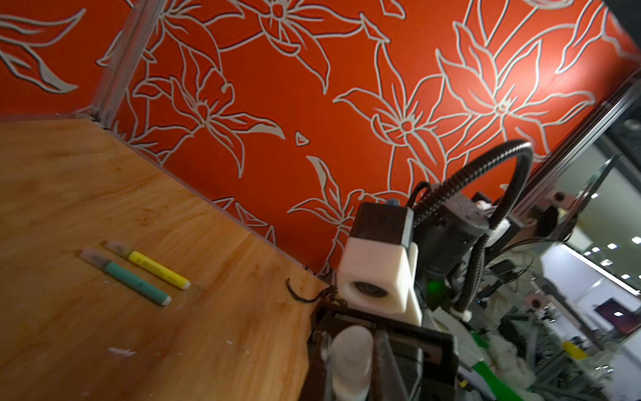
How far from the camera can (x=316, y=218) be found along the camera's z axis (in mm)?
780

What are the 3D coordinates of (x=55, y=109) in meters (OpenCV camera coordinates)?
(-0.569, -0.184, 0.633)

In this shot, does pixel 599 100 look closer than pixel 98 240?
No

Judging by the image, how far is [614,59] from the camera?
1.868 ft

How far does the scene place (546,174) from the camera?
25.35 inches

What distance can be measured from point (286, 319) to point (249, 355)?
11.8cm

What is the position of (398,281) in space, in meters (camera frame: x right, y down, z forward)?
(0.036, 0.034, 0.115)

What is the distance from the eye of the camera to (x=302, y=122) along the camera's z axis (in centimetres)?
70.1

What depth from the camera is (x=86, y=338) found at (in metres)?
0.348

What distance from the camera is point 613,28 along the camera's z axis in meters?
0.551

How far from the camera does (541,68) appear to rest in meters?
0.595

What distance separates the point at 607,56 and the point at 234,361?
1021mm

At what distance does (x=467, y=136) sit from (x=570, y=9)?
0.340m

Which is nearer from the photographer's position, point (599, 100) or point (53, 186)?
point (53, 186)

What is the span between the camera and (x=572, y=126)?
0.627 m

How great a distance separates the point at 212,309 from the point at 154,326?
0.296 feet

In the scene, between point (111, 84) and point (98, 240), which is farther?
point (111, 84)

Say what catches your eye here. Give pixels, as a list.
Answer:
- clear cap [352,362]
